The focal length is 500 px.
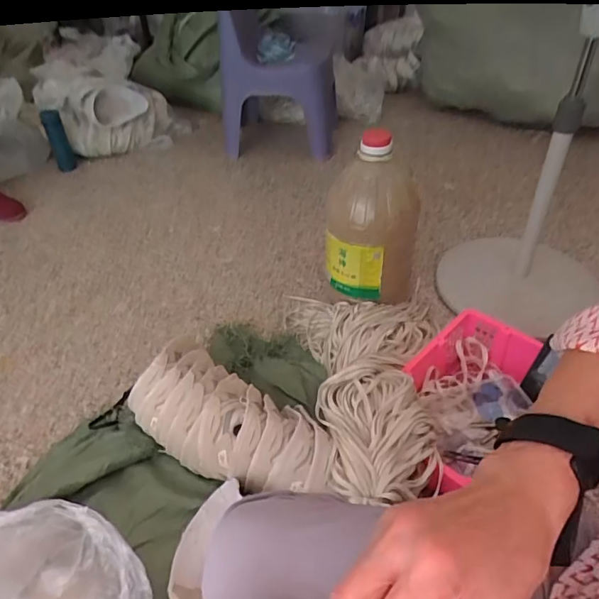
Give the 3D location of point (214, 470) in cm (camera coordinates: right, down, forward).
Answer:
(-14.0, 28.2, 81.9)

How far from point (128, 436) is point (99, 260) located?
1.889 ft

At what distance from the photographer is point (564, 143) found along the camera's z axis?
1.247m

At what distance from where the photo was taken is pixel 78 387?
103.3cm

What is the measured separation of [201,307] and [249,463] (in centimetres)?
50.9

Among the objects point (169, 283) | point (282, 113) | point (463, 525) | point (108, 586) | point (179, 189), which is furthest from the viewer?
point (282, 113)

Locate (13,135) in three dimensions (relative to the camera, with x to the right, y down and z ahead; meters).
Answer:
(-0.852, -0.486, 1.473)

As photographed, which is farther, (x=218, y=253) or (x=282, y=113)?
(x=282, y=113)

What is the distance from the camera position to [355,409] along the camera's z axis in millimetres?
816

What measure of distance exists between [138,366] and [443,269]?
92.5 cm

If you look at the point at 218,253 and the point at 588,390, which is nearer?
the point at 588,390

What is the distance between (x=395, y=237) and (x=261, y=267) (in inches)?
14.49

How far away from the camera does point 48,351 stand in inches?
43.04

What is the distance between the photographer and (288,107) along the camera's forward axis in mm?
1625

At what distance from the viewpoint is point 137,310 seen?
1190mm

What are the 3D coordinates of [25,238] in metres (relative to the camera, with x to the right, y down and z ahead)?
(-0.757, -0.170, 1.371)

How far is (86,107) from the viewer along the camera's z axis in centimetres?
145.0

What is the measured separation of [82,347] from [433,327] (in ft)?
2.700

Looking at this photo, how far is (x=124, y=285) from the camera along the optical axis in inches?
48.88

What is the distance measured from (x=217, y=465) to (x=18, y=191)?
113.2cm

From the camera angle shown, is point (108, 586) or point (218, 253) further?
point (218, 253)

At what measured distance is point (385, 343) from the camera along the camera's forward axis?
41.66 inches

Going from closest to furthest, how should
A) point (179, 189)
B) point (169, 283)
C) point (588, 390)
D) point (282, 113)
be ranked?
point (588, 390) < point (169, 283) < point (179, 189) < point (282, 113)
